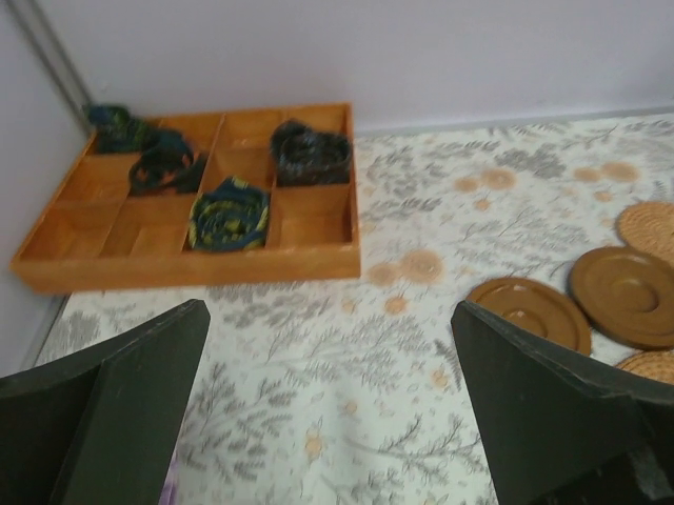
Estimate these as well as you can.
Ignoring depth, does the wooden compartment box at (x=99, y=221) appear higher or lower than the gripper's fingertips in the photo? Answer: Higher.
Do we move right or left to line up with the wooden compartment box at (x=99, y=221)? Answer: Left.
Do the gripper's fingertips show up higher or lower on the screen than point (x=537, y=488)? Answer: Higher.
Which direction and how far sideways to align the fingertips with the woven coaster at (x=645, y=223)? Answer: Right by 330 millimeters.
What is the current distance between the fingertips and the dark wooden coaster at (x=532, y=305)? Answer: 290 millimeters.
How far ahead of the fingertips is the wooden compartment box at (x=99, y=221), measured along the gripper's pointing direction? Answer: 249 millimeters.
